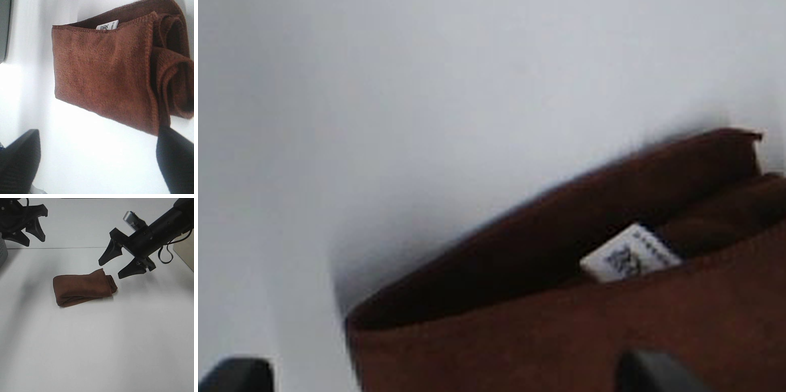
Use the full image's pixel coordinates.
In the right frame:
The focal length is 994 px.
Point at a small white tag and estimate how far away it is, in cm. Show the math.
Pixel: (621, 255)
Edges: (583, 266), (663, 243)
Size in the image = √((663 - 583)² + (266 - 243)²) = 83 px
True size ≈ 2.5 cm
Depth = focal length · true size / size in the image = 994 · 2.5 / 83 = 29.9 cm
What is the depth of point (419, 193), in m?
0.297
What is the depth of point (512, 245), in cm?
30.5
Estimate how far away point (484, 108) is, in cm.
30.6
